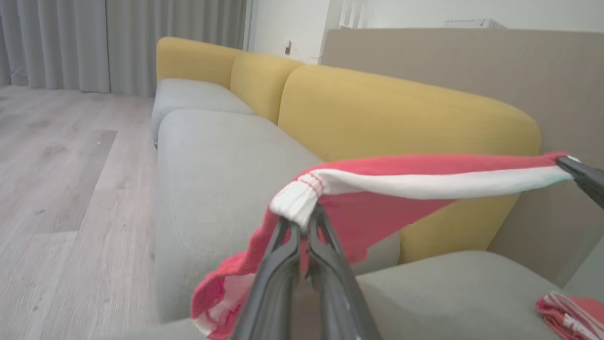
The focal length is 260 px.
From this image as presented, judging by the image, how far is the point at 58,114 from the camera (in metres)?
2.02

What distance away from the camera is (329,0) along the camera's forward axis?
168.0 cm

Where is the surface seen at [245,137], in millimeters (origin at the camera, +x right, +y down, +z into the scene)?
(-219, -127, 1037)

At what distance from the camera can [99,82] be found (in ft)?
9.39

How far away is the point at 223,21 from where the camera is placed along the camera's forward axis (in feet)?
10.51

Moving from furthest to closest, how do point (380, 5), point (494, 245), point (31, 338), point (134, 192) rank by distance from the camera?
point (380, 5) → point (134, 192) → point (494, 245) → point (31, 338)

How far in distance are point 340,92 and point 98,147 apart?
1.50m

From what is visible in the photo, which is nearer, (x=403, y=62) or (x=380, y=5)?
(x=403, y=62)

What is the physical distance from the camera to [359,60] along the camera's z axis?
1.43 metres

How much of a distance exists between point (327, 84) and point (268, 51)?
1.68 m

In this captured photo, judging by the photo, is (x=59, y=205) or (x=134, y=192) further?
(x=134, y=192)

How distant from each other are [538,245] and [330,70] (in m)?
0.99

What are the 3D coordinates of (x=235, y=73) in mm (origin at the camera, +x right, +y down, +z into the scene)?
(-585, -850, 2388)

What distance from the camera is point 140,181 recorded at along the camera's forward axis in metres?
1.30

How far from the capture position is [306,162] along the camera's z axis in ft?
3.02

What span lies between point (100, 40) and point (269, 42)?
1780 mm

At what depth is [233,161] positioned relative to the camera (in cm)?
79.4

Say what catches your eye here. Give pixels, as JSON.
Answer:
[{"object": "garment", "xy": [415, 185]}]
